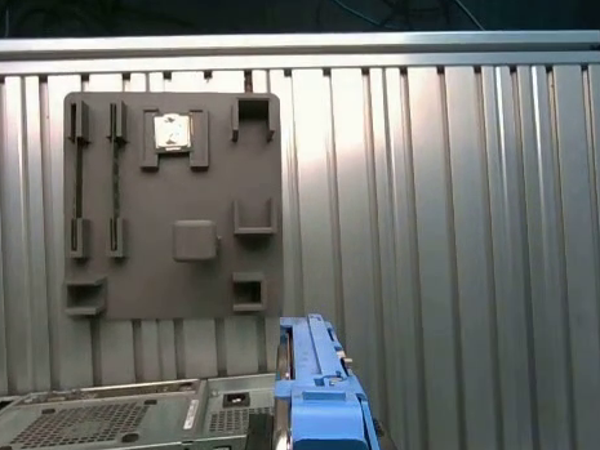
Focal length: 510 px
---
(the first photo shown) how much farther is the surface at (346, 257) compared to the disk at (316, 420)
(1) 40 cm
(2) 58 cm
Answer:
(1) 40 cm
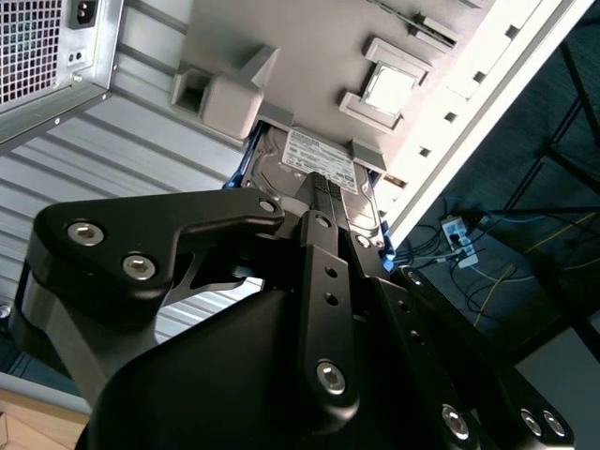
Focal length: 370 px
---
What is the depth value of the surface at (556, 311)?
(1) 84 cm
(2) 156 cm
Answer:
(2) 156 cm
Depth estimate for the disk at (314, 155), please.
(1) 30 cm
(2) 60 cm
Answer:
(1) 30 cm
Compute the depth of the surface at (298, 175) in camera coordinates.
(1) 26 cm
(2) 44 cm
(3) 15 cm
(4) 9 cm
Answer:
(1) 26 cm
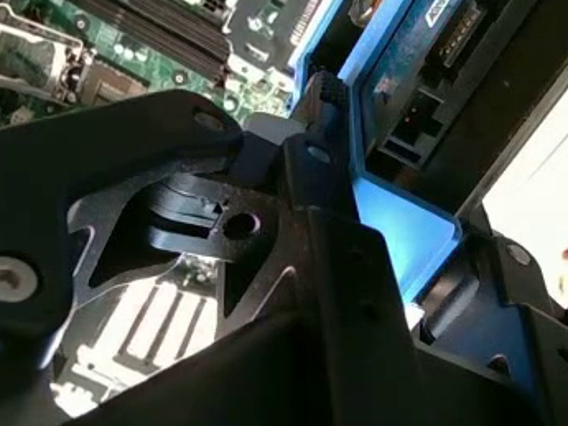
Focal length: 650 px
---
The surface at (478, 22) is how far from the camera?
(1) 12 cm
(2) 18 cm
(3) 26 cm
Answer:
(1) 12 cm
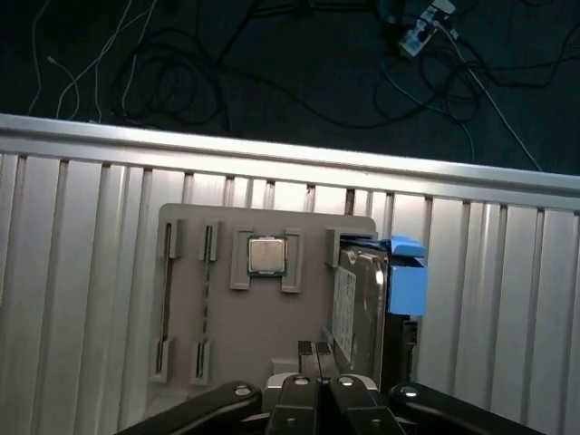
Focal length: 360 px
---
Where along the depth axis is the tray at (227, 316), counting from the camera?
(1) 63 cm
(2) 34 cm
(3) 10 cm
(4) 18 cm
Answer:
(2) 34 cm
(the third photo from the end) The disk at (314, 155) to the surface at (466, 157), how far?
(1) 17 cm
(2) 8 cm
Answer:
(1) 17 cm
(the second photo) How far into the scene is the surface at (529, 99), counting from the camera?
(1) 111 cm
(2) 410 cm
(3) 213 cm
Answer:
(1) 111 cm
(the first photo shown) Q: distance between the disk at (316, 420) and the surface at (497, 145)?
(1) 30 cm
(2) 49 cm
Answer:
(2) 49 cm
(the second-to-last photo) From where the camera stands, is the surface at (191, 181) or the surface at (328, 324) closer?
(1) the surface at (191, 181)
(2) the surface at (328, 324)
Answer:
(2) the surface at (328, 324)
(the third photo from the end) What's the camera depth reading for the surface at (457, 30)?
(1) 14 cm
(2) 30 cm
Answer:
(2) 30 cm
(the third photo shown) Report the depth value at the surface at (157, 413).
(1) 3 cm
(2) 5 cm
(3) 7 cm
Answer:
(3) 7 cm
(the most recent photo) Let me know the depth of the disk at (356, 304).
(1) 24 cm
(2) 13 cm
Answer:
(1) 24 cm
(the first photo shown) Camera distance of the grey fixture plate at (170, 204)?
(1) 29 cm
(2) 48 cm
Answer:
(2) 48 cm
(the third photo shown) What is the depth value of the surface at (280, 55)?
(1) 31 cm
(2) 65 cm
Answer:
(1) 31 cm
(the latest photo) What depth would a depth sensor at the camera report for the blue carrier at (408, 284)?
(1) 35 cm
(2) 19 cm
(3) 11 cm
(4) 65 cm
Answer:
(2) 19 cm
